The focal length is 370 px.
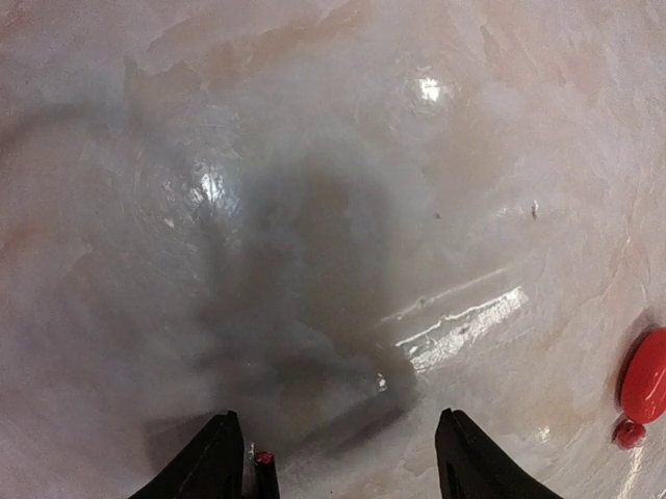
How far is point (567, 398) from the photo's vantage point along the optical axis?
0.122 meters

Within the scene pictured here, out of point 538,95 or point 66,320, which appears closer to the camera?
point 66,320

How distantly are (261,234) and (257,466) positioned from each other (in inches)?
2.79

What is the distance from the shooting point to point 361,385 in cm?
10.2

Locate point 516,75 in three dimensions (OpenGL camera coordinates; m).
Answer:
(0.061, 0.059, -0.104)

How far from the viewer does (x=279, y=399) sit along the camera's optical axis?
9.8cm

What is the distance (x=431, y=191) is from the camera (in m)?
0.101

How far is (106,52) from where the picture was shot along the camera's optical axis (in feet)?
0.259

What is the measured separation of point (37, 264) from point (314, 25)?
10.4 cm

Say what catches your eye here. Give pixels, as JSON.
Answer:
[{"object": "red case", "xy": [645, 376]}]

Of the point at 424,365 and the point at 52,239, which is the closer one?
the point at 52,239

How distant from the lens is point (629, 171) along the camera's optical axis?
119mm

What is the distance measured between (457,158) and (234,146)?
6.3 centimetres

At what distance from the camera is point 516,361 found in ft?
0.371

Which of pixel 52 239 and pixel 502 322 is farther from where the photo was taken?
pixel 502 322

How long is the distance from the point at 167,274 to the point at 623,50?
0.206m

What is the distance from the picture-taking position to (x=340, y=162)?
9.5 cm

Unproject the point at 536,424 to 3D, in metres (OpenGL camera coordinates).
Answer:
(0.080, -0.069, -0.119)
